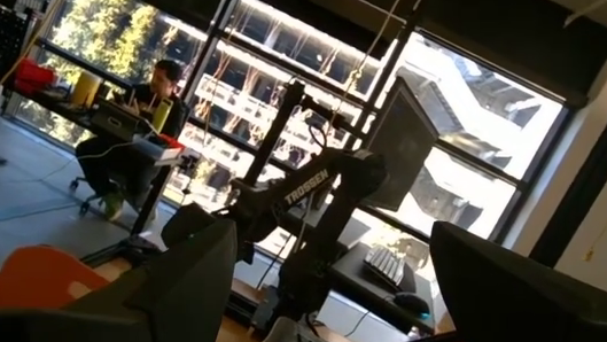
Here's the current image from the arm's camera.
From where the picture was taken, the point at column 513, row 35 is about 3.35m away.
The depth of the point at column 98, row 233 exceeds that of the point at column 425, row 134 by 1.36m.
Along the camera's viewing axis, the point at column 567, row 30 is 3.31m out.
Looking through the camera, the point at column 137, row 13 is about 3.58m away.
Along the camera's viewing axis, the point at column 570, row 47 is 3.31m out.
